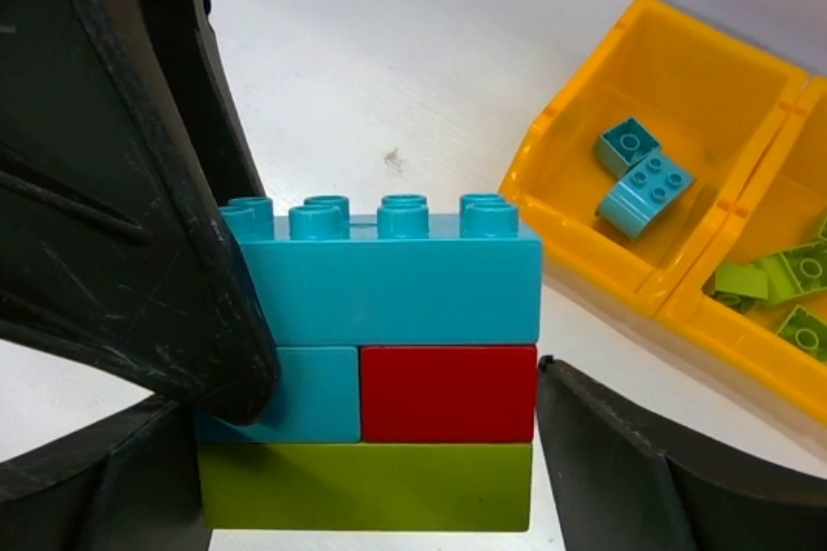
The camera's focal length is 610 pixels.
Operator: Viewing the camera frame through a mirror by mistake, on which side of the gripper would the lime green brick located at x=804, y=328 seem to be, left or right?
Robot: left
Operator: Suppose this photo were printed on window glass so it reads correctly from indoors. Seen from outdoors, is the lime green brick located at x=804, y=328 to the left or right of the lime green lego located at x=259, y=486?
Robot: left
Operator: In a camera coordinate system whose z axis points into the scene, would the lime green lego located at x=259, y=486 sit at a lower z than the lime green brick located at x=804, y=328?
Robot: yes
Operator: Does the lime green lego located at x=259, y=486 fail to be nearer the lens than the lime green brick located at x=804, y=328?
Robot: no
